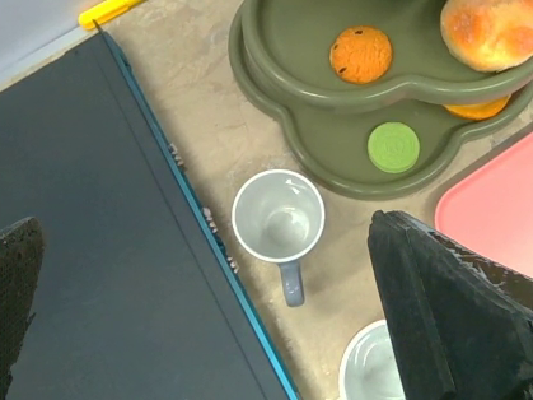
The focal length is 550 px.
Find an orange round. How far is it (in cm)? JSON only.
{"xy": [360, 56], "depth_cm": 36.8}
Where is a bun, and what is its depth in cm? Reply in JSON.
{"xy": [495, 13], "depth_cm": 33.5}
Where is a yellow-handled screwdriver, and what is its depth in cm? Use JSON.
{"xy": [125, 0], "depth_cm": 59.3}
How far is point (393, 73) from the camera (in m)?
0.37
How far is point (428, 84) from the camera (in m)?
0.35
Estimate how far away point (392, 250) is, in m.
0.13
